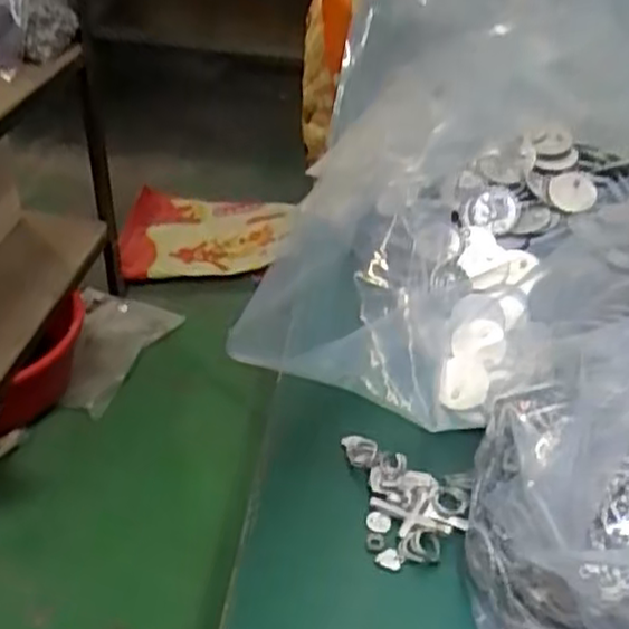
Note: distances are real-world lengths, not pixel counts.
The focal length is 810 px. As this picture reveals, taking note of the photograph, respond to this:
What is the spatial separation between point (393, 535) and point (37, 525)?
105.9 cm

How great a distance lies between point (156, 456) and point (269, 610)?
3.661ft

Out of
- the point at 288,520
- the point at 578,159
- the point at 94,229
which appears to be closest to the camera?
the point at 288,520

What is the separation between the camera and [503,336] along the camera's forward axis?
551 millimetres

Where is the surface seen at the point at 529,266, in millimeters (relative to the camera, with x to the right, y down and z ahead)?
(154, -34, 579)

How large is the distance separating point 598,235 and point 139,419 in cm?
115.2

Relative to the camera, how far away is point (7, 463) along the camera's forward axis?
1419mm

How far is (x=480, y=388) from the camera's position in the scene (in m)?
0.543

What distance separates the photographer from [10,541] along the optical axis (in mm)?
1333

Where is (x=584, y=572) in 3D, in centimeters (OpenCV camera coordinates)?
(11.6, 11.1, 33.9)

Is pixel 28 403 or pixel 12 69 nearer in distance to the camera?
pixel 12 69

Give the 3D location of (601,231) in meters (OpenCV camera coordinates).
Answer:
(0.208, -0.060, 0.583)

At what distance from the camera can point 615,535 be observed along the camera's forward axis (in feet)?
1.101

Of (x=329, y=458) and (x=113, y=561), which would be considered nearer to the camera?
(x=329, y=458)

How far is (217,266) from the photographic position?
189.1 centimetres

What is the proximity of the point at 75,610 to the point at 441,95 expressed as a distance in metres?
0.957

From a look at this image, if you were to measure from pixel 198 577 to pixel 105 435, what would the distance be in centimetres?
38.4

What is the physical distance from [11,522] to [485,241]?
1069 millimetres

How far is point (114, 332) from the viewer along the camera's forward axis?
1.698 m

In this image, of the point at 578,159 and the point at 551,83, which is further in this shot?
the point at 551,83

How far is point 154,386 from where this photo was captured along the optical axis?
1632 mm

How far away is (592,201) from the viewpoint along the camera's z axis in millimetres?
615

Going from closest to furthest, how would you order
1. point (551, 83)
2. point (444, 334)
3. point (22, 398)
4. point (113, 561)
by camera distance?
point (444, 334) → point (551, 83) → point (113, 561) → point (22, 398)
